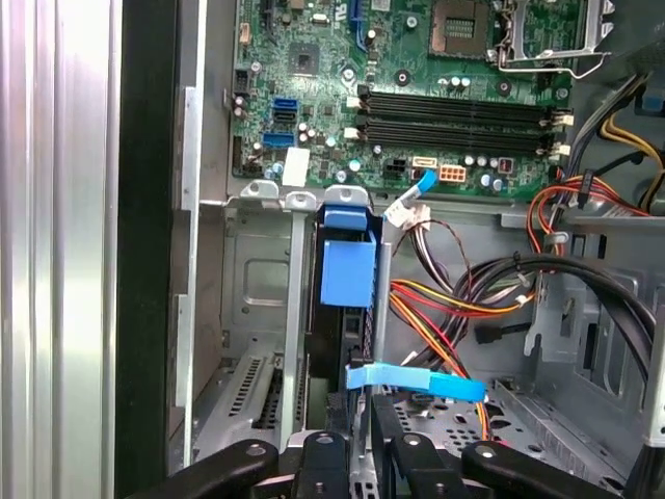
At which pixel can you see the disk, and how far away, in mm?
(348,265), 167 mm

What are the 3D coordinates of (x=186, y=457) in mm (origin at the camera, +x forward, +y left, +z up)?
(162, 58, -81)

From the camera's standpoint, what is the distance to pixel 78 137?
31.2 cm

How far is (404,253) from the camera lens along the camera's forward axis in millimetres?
321

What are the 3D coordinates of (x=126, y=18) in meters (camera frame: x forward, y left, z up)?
(0.139, 0.071, 0.081)

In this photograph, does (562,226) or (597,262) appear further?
(562,226)

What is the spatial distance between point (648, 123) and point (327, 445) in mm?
357

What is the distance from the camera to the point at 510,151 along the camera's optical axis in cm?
30.0

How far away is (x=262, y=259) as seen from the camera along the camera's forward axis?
322 millimetres

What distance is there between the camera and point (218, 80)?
25.7 centimetres

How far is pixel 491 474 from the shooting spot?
0.100m

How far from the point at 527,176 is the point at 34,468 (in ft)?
1.506

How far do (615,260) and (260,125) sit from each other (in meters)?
0.250

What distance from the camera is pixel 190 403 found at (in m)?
0.161

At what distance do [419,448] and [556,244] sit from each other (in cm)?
23.2

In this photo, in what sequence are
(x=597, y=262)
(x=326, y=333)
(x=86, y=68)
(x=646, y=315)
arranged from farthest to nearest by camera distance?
(x=86, y=68), (x=597, y=262), (x=646, y=315), (x=326, y=333)

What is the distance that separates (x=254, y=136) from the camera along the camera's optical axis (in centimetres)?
29.8

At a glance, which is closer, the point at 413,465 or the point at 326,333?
the point at 413,465
